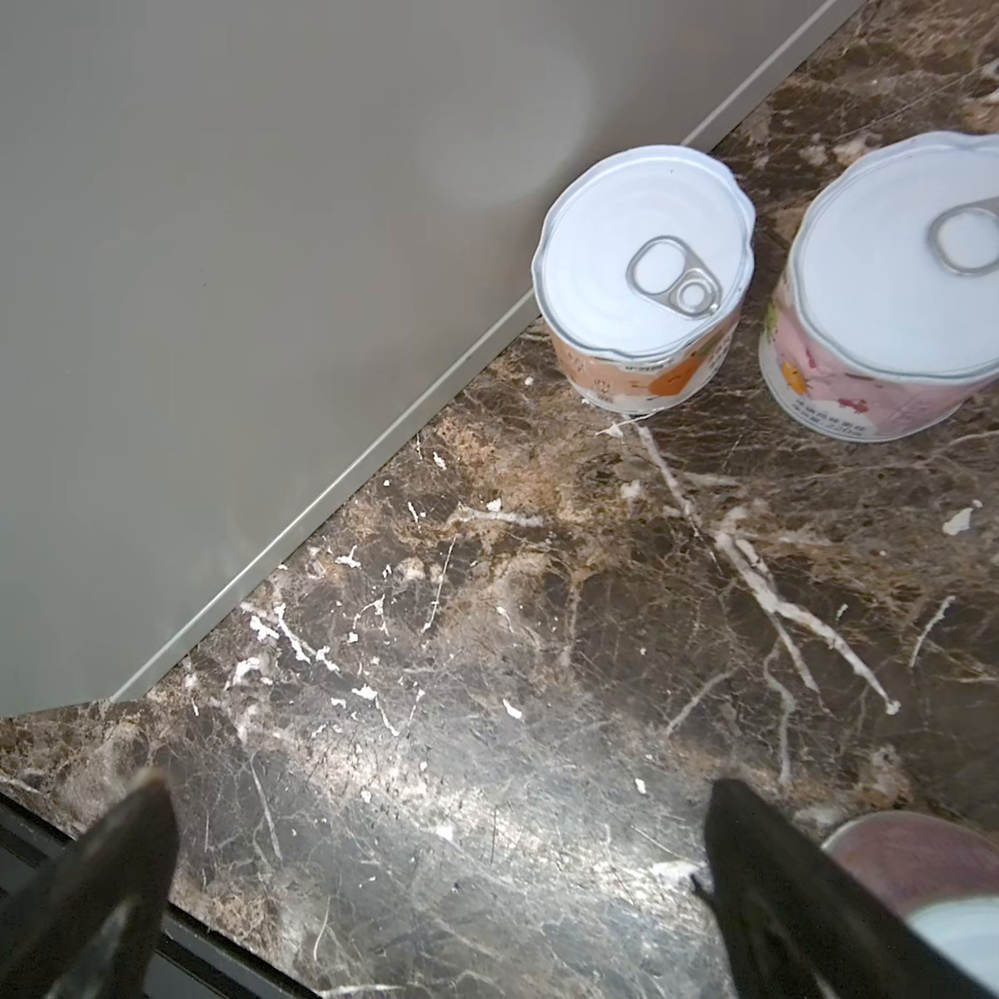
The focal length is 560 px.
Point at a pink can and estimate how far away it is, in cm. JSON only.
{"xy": [947, 268], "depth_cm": 16.4}
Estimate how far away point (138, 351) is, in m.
0.15
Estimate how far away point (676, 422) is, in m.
0.24
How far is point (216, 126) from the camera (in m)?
0.12
